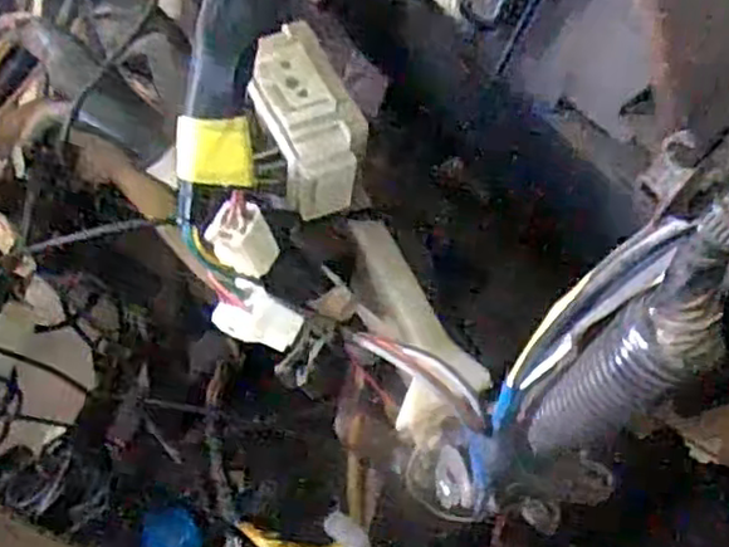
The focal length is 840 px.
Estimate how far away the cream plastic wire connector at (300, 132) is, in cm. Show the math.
Opposite edges: (282, 25), (348, 210)
Real size ≈ 7.8 cm
Size in the image = √((348 − 282)² + (210 − 25)²) = 196 px
Depth = focal length × real size / size in the image = 840 × 7.8 / 196 = 33.4 cm
